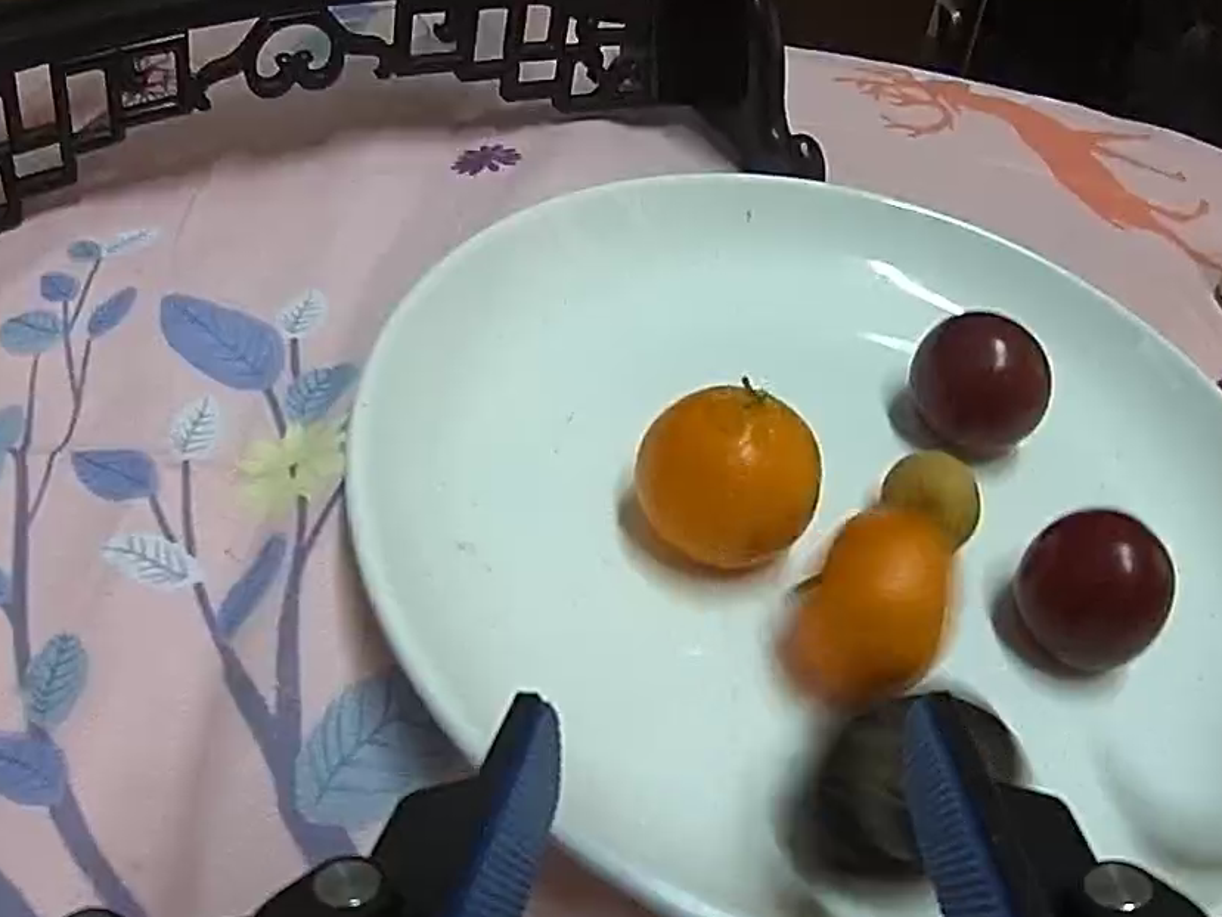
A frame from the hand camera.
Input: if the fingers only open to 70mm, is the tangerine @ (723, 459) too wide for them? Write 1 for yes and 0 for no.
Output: 0
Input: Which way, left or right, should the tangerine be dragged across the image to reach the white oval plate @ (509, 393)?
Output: Left
